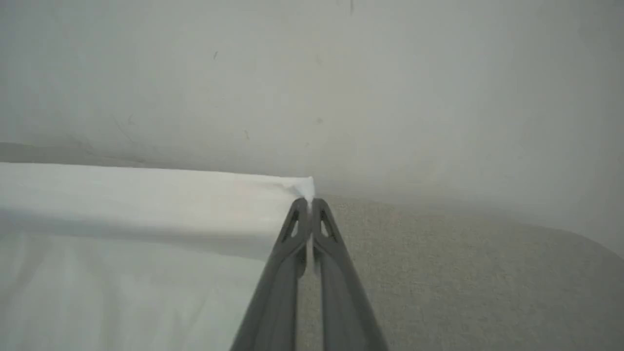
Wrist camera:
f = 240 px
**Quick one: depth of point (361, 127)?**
about 0.393 meters

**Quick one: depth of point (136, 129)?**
about 0.468 meters

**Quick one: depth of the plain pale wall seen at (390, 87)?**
about 0.342 meters

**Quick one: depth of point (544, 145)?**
about 0.366 meters

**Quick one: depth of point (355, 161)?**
about 0.443 meters

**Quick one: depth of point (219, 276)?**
about 0.211 meters

